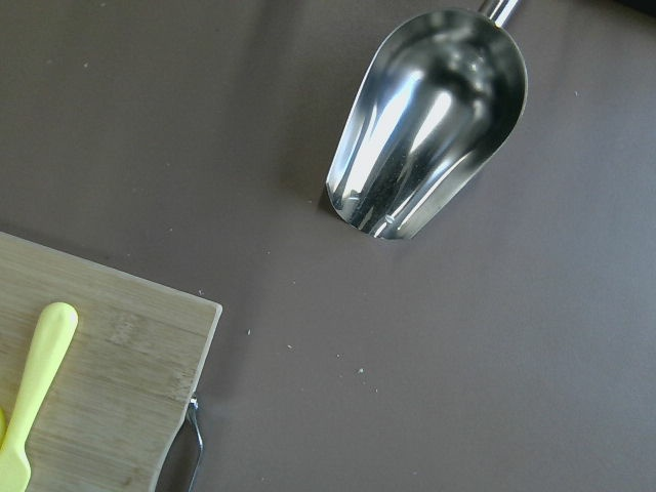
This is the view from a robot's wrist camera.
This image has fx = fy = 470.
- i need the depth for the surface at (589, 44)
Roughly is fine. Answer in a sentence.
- The z-distance from the camera to the surface at (589, 44) is 13 inches.
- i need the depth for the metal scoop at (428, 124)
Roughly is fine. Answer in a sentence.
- The z-distance from the camera to the metal scoop at (428, 124) is 12 inches.
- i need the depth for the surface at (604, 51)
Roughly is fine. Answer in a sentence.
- The z-distance from the camera to the surface at (604, 51) is 13 inches.
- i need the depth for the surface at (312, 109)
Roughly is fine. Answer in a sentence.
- The z-distance from the camera to the surface at (312, 109) is 13 inches.
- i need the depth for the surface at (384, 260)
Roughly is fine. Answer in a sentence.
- The z-distance from the camera to the surface at (384, 260) is 13 inches.
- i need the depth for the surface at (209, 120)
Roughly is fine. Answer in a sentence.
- The z-distance from the camera to the surface at (209, 120) is 13 inches.
